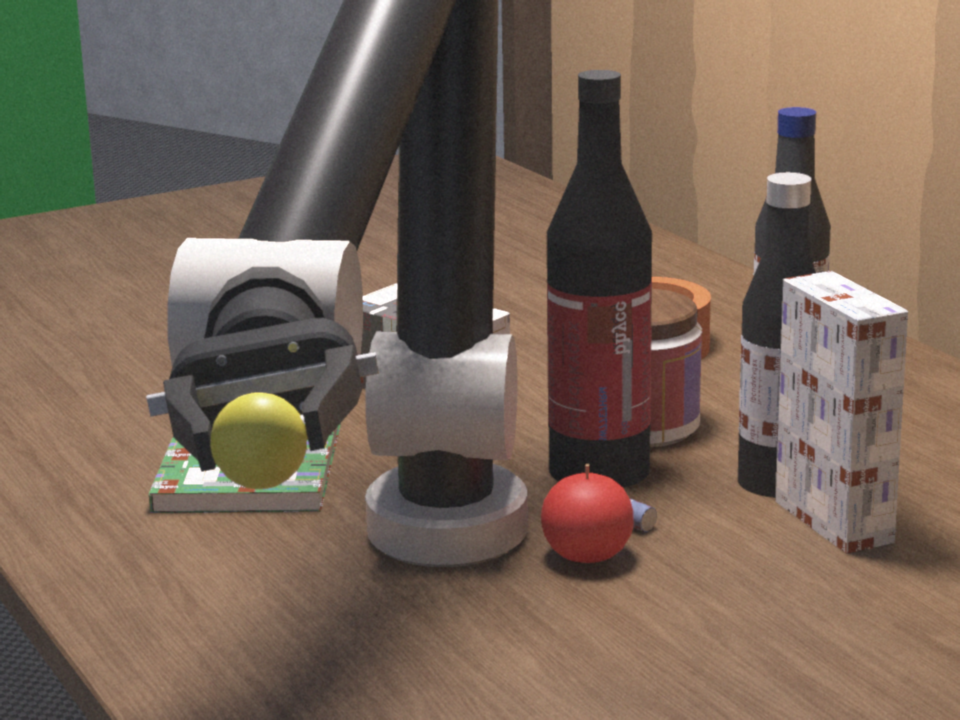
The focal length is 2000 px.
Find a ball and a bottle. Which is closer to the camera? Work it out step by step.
Ball: pixel (259, 441), depth ≈ 80.7 cm
Bottle: pixel (599, 304), depth ≈ 141.5 cm
Compare the depths: 80.7 < 141.5
Closer to the camera: ball
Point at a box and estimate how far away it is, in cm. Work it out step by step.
Pixel: (840, 409)
Opposite edges: (836, 546), (846, 279)
Span in the image = √((846 - 836)² + (546 - 279)²) = 267 px
True span ≈ 18.3 cm
Distance = focal length · true span / span in the image = 2000 · 18.3 / 267 = 137.1 cm
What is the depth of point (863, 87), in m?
1.937
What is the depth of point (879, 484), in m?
1.352
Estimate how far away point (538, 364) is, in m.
1.709
